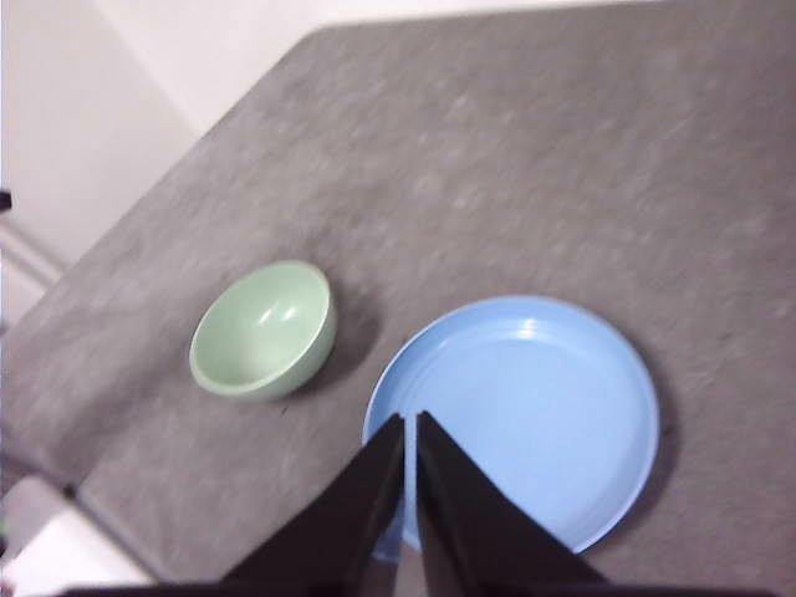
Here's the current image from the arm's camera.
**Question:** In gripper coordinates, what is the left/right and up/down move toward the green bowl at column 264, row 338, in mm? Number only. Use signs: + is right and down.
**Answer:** [-139, 162]

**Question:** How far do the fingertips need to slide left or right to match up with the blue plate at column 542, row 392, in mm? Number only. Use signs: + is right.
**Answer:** 97

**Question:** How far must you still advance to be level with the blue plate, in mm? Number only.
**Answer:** 248

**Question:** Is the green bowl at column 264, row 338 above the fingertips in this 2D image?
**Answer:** yes

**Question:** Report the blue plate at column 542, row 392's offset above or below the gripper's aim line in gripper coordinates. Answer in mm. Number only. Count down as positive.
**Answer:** 139

